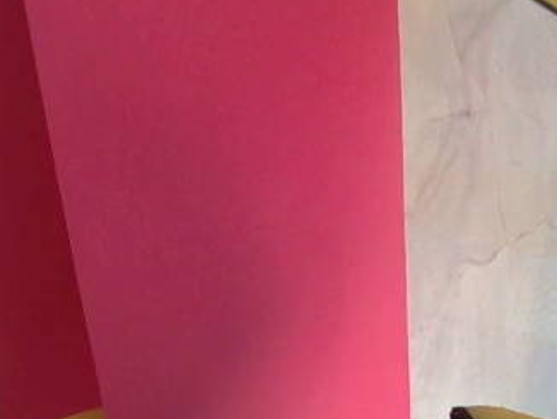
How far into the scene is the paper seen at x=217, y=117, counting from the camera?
0.117m.
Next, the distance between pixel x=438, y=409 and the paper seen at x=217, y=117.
0.132m.
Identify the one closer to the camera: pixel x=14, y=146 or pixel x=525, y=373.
Pixel x=14, y=146.
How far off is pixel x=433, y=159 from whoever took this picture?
0.179m.
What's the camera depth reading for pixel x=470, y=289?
0.210m.
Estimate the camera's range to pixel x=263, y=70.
0.125m.
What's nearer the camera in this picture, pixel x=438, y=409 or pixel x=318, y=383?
Pixel x=318, y=383.
